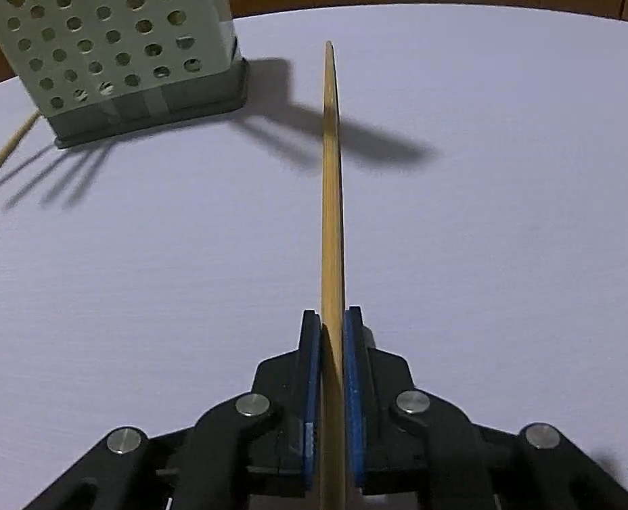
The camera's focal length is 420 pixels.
(1) Estimate how far from the lens the perforated grey holder at [103, 15] is. (in cm)
Solution: 16.3 cm
(2) I want to know how far the lilac counter at [570, 198] is from the camera. (in cm)
Solution: 15.4 cm
(3) Which is closer: the point at [524, 57], the point at [75, 318]?
Solution: The point at [75, 318]
(4) which one closer to camera, the point at [287, 37] or the point at [46, 202]?
Solution: The point at [46, 202]
(5) I'd like the distance from the camera to the point at [252, 318]. (in cm)
Solution: 14.3 cm
(6) distance from camera to the point at [270, 396]? (in cm)
Solution: 8.4 cm
(7) Depth reading at the point at [161, 103]? (in cm)
Solution: 21.2 cm
